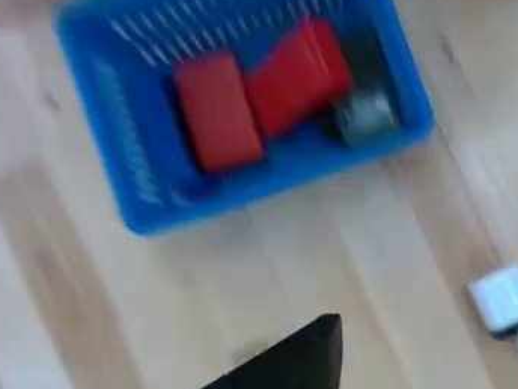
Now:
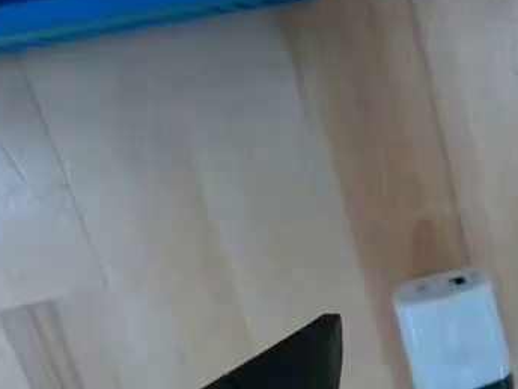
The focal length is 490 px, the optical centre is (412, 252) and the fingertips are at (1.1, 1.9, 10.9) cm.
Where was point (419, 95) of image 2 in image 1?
[458, 187]
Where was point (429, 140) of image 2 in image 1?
[468, 207]
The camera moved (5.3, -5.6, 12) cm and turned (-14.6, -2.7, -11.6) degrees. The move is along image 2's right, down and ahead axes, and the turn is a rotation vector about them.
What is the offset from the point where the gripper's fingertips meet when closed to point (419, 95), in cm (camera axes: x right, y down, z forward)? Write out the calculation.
In image 1: (458, 187)
Lens distortion: small
Without the rotation = (458, 187) rotated by (14.6, 2.7, 11.6) degrees = (512, 67)
Disparity in x = 512 - 419 = 93 px
Pixels from centre = 512 - 412 = 100 px
Depth = (focal length * move right - pixels from centre * move ahead) / disparity = (490 * 5.3 - 100 * 12) / 93 = (2597 - 1200) / 93 = 1397 / 93 = 15.0 cm
Right of the camera = (x - centre x) * depth / focal length = (419 - 412) * 15.0 / 490 = 0.2 cm
Down from the camera = (y - centre y) * depth / focal length = (95 - 252) * 15.0 / 490 = -4.8 cm
From the fingertips = (right, down, depth) - fingertips = (0.2, -4.8, 15.0) - (1.1, 1.9, 10.9) = (-0.9, -6.7, 4.1) cm
Would the fingertips close on that exact spot? no
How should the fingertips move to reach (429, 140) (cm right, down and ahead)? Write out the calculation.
In image 1: (468, 207)
Lens distortion: small
Without the rotation = (468, 207) rotated by (14.6, 2.7, 11.6) degrees = (517, 91)
Disparity in x = 517 - 429 = 88 px
Pixels from centre = 517 - 412 = 105 px
Depth = (focal length * move right - pixels from centre * move ahead) / disparity = (490 * 5.3 - 105 * 12) / 88 = (2597 - 1260) / 88 = 1337 / 88 = 15.2 cm
Right of the camera = (x - centre x) * depth / focal length = (429 - 412) * 15.2 / 490 = 0.5 cm
Down from the camera = (y - centre y) * depth / focal length = (140 - 252) * 15.2 / 490 = -3.5 cm
From the fingertips = (right, down, depth) - fingertips = (0.5, -3.5, 15.2) - (1.1, 1.9, 10.9) = (-0.6, -5.4, 4.3) cm
Would the fingertips close on that exact spot? no
